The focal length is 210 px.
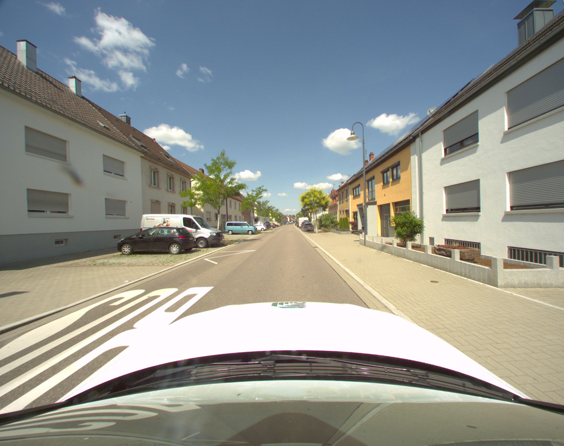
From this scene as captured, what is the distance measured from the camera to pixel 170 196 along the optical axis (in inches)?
852

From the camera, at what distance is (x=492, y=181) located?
27.0 ft

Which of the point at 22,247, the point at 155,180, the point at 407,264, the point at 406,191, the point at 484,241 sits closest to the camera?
the point at 407,264

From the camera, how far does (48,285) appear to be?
6.11 metres

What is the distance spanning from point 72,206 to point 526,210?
20435 mm

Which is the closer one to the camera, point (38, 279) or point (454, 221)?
point (38, 279)

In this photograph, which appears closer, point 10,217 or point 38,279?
point 38,279

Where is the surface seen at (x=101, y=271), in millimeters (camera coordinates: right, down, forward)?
(-6936, 1825, 7915)

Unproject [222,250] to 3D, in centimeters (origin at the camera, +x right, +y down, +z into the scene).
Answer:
(-412, 180, 1360)

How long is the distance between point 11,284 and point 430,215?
17.6 m

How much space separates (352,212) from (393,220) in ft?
59.7

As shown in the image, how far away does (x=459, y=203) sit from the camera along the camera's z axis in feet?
32.8

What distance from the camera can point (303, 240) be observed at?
58.2 feet

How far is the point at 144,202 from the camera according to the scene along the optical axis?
698 inches

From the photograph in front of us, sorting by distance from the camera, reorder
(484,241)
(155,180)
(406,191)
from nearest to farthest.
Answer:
(484,241)
(406,191)
(155,180)

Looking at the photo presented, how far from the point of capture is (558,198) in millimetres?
6203

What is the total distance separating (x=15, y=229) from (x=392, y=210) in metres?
21.8

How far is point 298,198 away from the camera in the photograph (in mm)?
28081

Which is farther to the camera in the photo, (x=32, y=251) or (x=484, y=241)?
(x=32, y=251)

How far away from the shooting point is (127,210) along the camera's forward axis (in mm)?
15772

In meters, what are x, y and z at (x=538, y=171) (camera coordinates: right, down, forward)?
(8.01, -1.58, 6.70)

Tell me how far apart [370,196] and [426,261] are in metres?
16.5

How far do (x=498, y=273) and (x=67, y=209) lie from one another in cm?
1806
